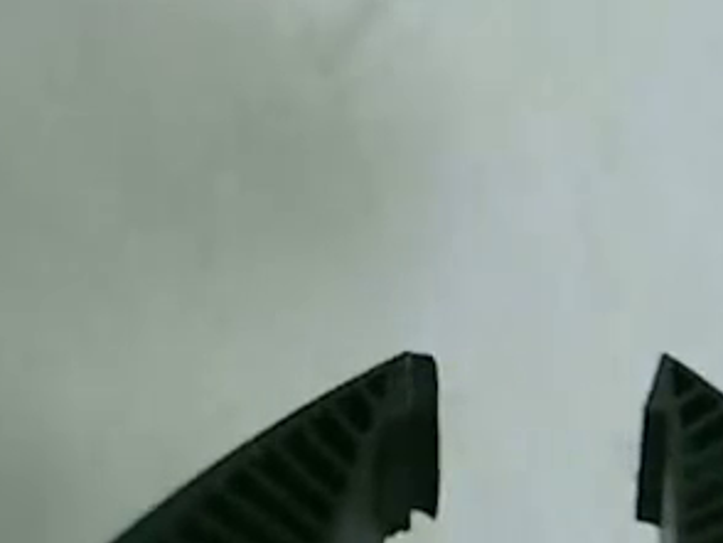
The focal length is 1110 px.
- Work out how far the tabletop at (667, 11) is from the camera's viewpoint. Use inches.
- About 7.8 inches
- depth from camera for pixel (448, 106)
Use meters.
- About 0.196 meters
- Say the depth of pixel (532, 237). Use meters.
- About 0.193 meters
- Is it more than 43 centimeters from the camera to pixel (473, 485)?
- No
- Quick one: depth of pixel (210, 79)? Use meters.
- About 0.196 meters
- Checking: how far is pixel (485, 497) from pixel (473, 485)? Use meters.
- About 0.003 meters
